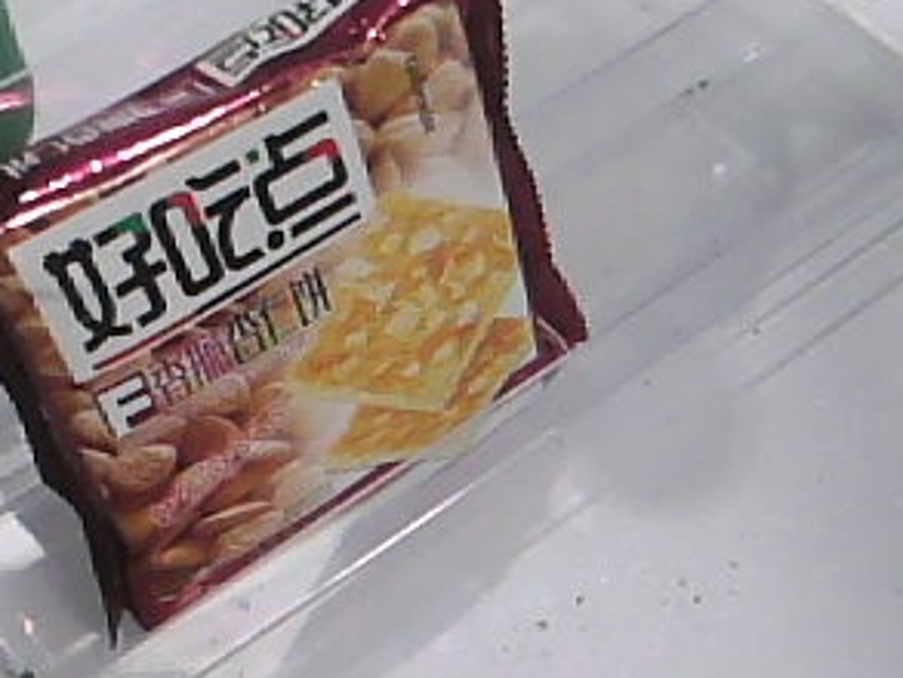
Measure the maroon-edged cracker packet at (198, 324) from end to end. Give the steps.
True size ≈ 13.3 cm
Endpoints: (27, 422), (515, 146)
Size in the image = √((515 − 27)² + (422 − 146)²) = 561 px
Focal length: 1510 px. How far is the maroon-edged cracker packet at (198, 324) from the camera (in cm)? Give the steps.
Distance from the camera = focal length × true size / size in the image = 1510 × 13.3 / 561 = 35.8 cm
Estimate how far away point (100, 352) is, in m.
0.32
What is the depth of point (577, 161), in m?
0.48
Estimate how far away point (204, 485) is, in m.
0.35
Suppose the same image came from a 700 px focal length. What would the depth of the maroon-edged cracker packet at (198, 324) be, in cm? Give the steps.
Distance from the camera = focal length × true size / size in the image = 700 × 13.3 / 561 = 16.6 cm
